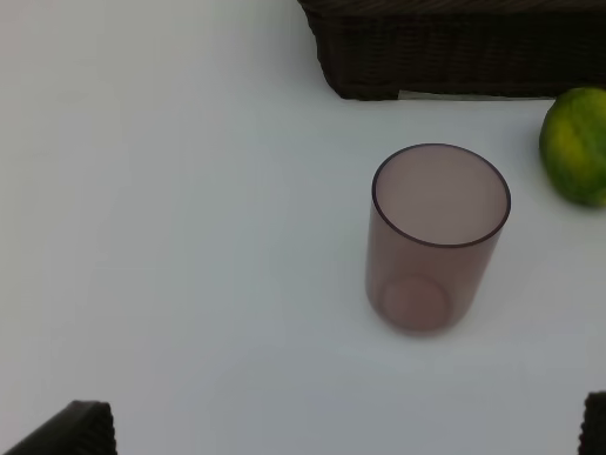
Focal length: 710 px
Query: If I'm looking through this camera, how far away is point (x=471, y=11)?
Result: 44.5 cm
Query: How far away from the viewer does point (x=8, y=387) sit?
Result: 38.6 cm
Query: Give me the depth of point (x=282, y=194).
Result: 47.4 cm
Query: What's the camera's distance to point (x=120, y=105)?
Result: 52.9 cm
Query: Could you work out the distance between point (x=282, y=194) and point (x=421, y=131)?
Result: 11.6 cm
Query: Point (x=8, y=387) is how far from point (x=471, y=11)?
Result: 34.5 cm
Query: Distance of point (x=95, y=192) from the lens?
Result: 47.5 cm
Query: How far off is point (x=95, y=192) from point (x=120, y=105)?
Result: 8.5 cm
